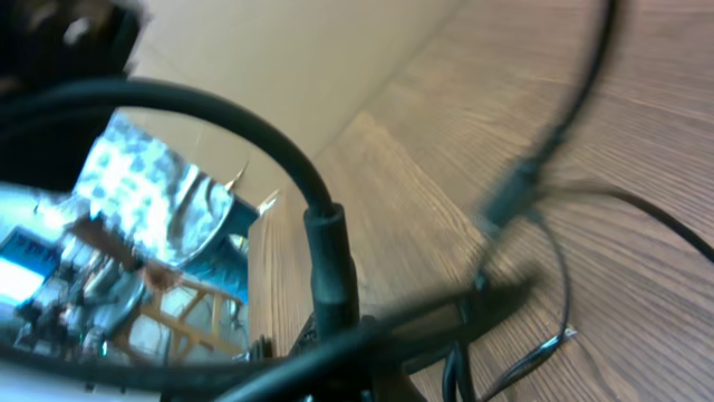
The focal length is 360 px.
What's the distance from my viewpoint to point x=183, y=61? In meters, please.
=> 0.75 meters
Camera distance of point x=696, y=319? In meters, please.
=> 0.25 meters
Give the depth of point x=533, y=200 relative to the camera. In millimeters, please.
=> 399 millimeters
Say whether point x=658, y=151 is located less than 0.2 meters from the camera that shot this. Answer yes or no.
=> No
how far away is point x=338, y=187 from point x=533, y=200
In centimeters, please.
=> 40 centimeters
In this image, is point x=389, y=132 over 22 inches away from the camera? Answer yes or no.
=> Yes
